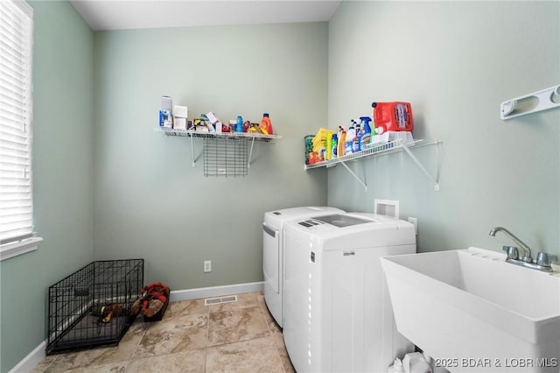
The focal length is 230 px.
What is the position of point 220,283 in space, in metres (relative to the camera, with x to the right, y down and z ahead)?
(-0.60, 0.98, 2.35)

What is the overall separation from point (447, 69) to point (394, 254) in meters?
1.00

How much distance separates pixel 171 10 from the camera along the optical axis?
2.06 meters

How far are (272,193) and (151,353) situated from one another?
1.58 meters

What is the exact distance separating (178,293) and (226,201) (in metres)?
0.99

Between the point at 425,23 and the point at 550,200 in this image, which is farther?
the point at 425,23

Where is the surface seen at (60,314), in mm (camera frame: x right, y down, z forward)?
(-1569, 917, 1655)

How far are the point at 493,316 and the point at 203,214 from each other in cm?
217

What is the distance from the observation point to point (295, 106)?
2.51 metres

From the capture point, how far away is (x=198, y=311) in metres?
2.05

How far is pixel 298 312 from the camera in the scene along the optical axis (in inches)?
51.1

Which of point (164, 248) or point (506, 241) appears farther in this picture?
point (164, 248)

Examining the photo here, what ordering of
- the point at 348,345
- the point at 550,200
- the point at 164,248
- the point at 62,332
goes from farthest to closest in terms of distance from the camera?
the point at 164,248, the point at 62,332, the point at 348,345, the point at 550,200

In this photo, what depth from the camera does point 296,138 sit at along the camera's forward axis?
99.0 inches

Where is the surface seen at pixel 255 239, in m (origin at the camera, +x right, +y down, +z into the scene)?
(-0.25, 0.55, 2.42)

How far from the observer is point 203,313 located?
2010 mm

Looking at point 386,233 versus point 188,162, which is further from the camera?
point 188,162

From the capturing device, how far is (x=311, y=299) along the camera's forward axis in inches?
45.1

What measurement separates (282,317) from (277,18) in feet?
9.04

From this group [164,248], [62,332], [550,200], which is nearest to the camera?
[550,200]

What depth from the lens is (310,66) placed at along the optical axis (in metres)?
2.54

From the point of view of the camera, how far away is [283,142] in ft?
8.13

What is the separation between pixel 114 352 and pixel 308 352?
1337mm
